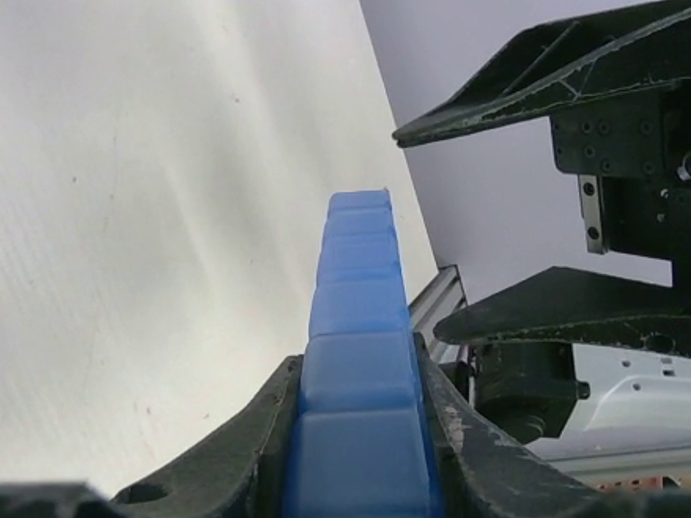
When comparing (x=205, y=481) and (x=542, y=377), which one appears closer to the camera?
(x=205, y=481)

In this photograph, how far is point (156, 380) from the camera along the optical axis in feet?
0.94

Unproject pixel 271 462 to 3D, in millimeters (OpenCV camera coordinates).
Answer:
(-11, 29, 87)

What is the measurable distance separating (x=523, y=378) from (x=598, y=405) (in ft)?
0.18

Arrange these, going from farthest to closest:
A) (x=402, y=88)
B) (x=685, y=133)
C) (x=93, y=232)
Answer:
(x=402, y=88)
(x=93, y=232)
(x=685, y=133)

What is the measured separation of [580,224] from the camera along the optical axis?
71.3 centimetres

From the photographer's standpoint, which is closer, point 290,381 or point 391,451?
point 391,451

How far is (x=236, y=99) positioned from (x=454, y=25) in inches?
15.34

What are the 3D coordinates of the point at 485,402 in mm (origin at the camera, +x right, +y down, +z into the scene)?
(98, 101, 423)

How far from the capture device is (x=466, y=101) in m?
0.21

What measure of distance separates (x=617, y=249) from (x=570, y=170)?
4.0 cm

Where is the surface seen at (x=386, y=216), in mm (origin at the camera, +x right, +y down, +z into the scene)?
(13, -14, 200)

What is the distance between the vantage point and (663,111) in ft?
0.69

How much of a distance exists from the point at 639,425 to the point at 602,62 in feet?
1.04

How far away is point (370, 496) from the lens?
0.280 feet

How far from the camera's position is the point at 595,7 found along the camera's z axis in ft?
2.13

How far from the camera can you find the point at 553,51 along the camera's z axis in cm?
22.0

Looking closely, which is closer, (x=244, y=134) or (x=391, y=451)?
(x=391, y=451)

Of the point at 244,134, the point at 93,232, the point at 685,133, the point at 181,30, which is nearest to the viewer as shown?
the point at 685,133

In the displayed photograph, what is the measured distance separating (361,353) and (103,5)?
0.27 metres

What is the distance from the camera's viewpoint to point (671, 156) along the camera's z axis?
217 millimetres

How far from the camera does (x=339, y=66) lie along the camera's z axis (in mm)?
583
